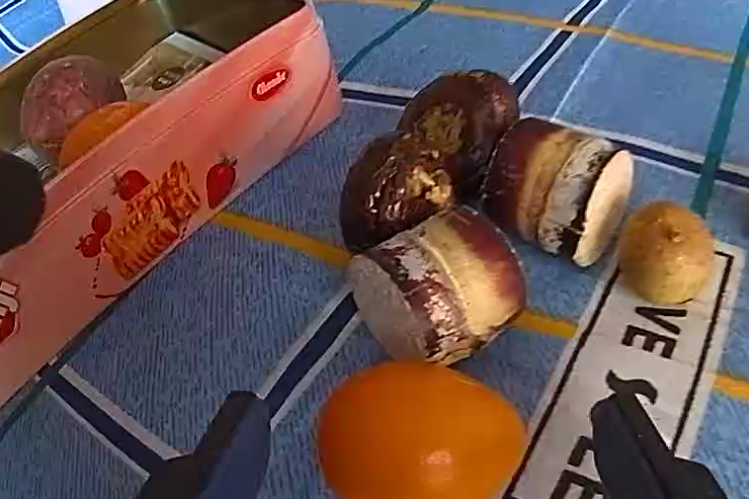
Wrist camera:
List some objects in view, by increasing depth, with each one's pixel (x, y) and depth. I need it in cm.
dark red round fruit: [397, 182], 15.2 cm
dark red round fruit: [463, 116], 17.9 cm
orange fruit: [99, 124], 19.0 cm

